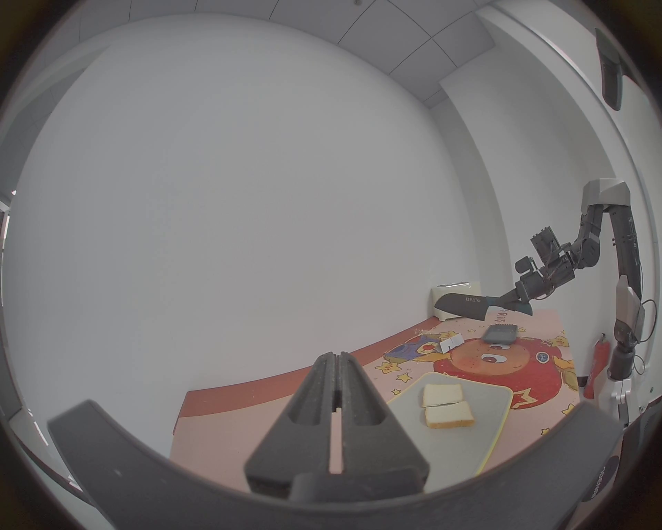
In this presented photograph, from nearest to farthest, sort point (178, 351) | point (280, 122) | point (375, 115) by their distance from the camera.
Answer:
point (178, 351)
point (280, 122)
point (375, 115)

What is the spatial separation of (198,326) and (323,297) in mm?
350

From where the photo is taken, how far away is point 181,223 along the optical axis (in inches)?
14.38

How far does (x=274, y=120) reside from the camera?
0.535 meters

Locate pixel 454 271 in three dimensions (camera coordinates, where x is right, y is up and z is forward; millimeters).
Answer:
(799, -50, 1031)

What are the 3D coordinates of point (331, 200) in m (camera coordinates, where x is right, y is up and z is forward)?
(-0.002, 0.223, 0.608)

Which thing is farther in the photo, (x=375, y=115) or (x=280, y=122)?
(x=375, y=115)

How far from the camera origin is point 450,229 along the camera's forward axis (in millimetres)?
1087

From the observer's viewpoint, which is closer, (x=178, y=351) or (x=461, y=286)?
(x=178, y=351)

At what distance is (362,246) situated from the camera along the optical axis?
2.124 feet

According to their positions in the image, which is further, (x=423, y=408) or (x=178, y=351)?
(x=178, y=351)

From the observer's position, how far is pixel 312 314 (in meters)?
0.511

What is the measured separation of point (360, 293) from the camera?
0.611 m

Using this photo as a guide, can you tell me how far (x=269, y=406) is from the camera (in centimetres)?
29.3

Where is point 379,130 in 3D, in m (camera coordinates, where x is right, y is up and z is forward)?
(0.268, 0.754, 0.850)

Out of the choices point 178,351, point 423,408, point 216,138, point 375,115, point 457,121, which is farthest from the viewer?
point 457,121

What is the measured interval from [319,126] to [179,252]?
2.278 ft

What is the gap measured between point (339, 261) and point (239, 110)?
0.648m

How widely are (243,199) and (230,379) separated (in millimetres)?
484

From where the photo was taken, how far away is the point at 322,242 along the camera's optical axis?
0.565 metres

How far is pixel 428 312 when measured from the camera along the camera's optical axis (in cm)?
81.7

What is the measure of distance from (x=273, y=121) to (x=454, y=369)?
3.103 feet

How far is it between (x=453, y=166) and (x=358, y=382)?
2072 mm
